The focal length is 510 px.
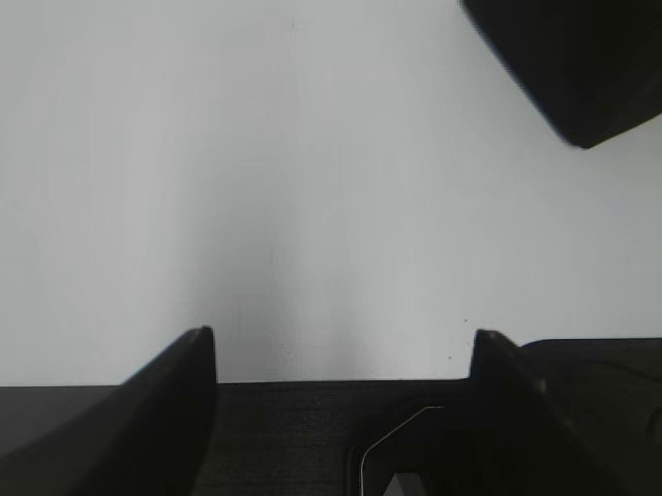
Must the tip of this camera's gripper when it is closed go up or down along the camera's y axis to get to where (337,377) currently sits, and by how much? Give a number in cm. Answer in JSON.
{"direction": "down", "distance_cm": 5.6}

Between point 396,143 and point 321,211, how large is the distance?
0.235ft

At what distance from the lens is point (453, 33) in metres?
0.38

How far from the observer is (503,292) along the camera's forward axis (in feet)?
1.06

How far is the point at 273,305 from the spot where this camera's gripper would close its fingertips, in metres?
0.21

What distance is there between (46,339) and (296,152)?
0.20 meters

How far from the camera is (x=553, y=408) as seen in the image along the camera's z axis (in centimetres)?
8.3

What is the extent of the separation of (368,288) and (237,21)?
0.22 metres

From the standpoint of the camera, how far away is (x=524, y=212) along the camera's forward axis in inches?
13.24

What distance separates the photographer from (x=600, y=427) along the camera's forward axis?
79 mm

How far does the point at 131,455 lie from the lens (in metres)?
0.08

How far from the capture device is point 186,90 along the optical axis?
36.8cm

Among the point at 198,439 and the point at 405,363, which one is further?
the point at 405,363

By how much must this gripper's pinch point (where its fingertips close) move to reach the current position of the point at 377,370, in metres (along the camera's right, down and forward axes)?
(0.024, 0.051, 0.191)

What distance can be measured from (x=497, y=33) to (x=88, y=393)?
374 millimetres

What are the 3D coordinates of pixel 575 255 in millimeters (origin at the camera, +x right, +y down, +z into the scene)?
(155, 14, 328)

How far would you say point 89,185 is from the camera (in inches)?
13.78

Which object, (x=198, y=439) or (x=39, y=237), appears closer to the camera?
(x=198, y=439)

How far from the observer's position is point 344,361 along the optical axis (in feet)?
1.03

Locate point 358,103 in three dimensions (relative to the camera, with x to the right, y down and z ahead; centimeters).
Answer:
(1.7, -9.2, 36.1)

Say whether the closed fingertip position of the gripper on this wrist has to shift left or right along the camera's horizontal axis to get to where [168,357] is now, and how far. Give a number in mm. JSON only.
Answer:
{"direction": "left", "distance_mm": 35}

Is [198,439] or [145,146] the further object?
[145,146]

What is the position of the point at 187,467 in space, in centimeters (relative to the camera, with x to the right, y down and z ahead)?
(-2.9, 4.6, 10.1)

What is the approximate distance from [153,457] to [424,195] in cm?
27.8

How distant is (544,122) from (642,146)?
6.6cm
